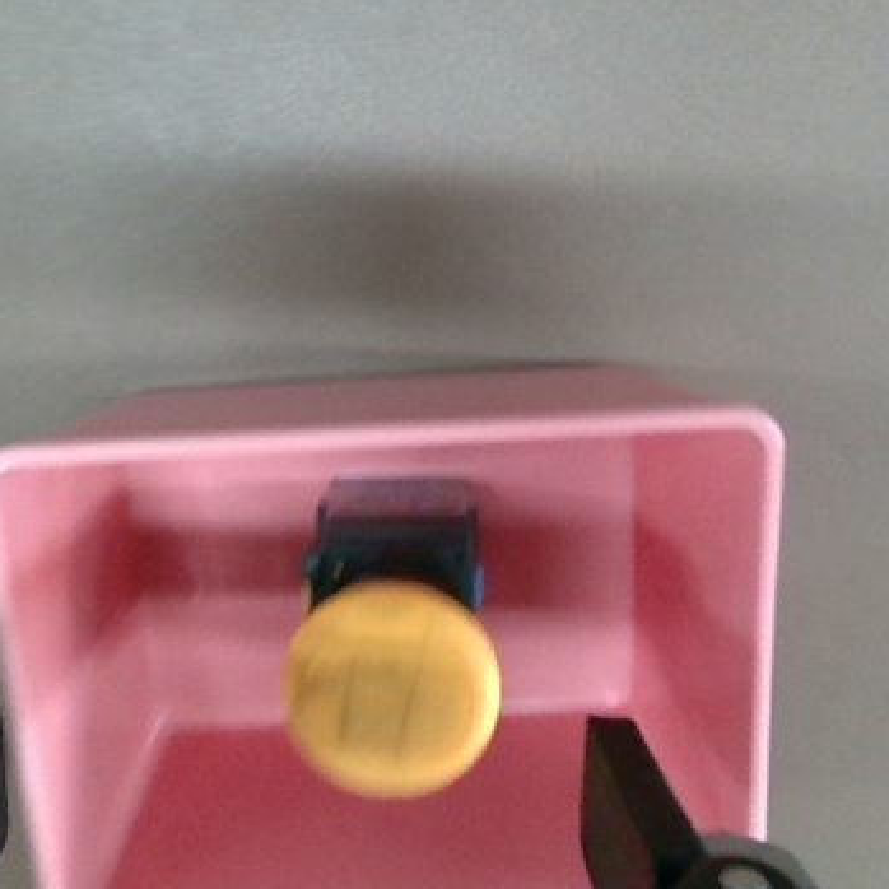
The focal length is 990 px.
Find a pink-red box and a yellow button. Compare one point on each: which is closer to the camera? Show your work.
Pink-red box: at (143, 538), depth ~ 25.0 cm
Yellow button: at (393, 691), depth ~ 17.3 cm
Comparison: 17.3 < 25.0
Closer: yellow button
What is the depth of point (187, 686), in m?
0.261
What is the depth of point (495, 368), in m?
0.242
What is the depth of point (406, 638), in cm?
17.3
